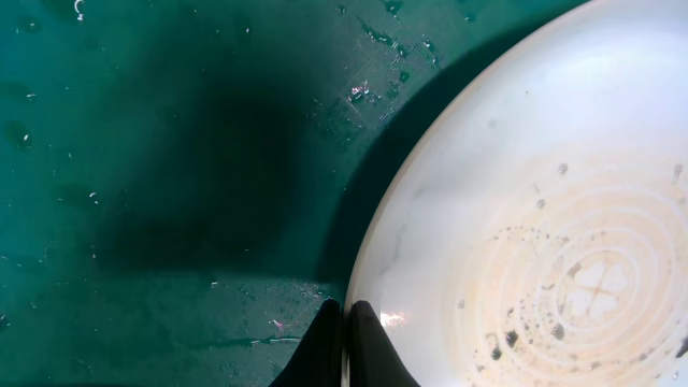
[INFO] offset from gripper axis to the light blue plate @ (539, 237) (centimeters): 6 to the right; 1 up
[INFO] distance camera to the light blue plate @ (539, 237) (centimeters): 11
